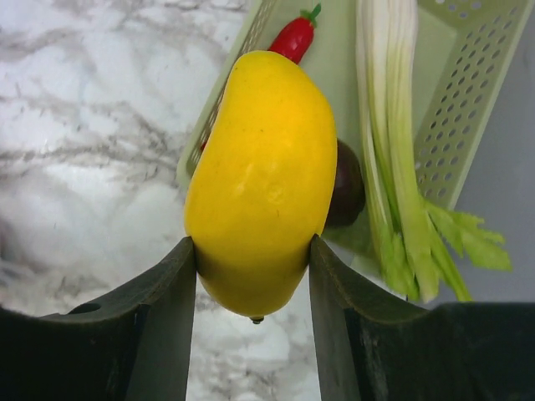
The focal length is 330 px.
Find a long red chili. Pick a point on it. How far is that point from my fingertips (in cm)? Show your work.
Where the fingertips would meet: at (256, 245), depth ≈ 14.9 cm
Long red chili: at (292, 42), depth ≈ 29.0 cm
Forward = object depth − fingertip depth = 29.0 − 14.9 = 14.1 cm
Right of the fingertips ≈ 2.7 cm
Down from the fingertips ≈ -16.2 cm
Distance = √(forward² + right² + down²) = √(14.1² + 2.7² + (-16.2)²) = 21.6 cm
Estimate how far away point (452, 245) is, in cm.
25.0
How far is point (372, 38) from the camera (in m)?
0.282
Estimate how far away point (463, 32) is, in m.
0.341
